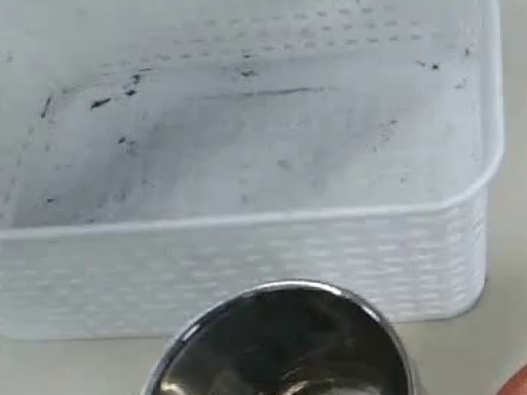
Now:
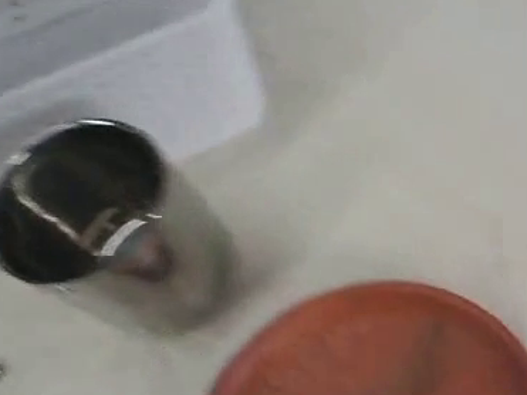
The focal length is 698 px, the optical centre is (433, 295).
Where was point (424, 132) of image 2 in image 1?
out of view
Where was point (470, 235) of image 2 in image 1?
out of view
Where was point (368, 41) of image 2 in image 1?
out of view
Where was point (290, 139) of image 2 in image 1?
out of view
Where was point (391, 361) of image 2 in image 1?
out of view
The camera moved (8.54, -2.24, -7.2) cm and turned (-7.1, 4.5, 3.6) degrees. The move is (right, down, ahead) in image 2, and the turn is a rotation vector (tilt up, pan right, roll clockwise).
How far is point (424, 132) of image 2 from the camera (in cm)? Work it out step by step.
In image 1: out of view, so can't triangulate
Depth ~ 33.7 cm
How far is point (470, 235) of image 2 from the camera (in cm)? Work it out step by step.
In image 1: out of view, so can't triangulate
Depth ~ 32.0 cm
